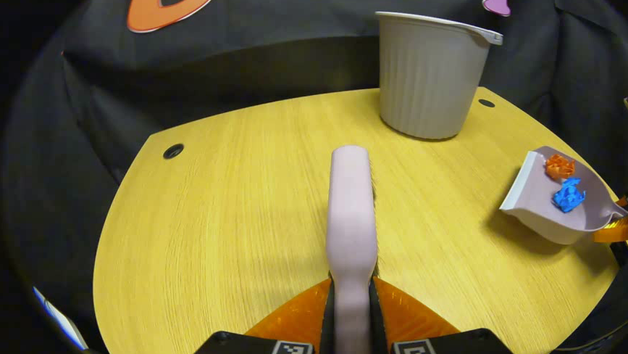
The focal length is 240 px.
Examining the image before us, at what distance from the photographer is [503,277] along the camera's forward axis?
6.54 inches

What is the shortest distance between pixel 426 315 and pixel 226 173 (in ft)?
1.106

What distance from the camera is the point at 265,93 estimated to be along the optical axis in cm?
54.4

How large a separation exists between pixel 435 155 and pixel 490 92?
21.53 inches

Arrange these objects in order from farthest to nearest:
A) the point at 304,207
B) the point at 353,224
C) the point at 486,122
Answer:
the point at 486,122
the point at 304,207
the point at 353,224

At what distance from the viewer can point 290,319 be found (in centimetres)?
9.4

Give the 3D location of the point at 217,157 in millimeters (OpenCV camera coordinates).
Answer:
(-174, -40, 389)

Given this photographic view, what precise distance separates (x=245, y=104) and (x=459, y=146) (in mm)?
509

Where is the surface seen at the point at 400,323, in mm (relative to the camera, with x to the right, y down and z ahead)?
(37, 77, 82)

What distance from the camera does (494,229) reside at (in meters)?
0.214

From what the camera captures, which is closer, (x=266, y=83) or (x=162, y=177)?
(x=162, y=177)

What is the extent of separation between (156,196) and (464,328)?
0.468 m

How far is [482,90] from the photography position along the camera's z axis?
583 millimetres

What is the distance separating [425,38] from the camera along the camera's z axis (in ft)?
0.777

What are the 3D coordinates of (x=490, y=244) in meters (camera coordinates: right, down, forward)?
(0.203, 0.089, 0.201)

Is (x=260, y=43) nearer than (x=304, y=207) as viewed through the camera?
No

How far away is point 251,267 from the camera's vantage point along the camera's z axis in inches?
8.82

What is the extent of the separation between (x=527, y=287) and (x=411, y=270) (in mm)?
151

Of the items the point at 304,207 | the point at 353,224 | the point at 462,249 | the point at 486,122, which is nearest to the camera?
the point at 353,224

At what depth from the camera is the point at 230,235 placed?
0.847ft

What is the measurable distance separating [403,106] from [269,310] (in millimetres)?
370

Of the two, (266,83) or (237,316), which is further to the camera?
(266,83)

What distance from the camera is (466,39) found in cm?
20.9
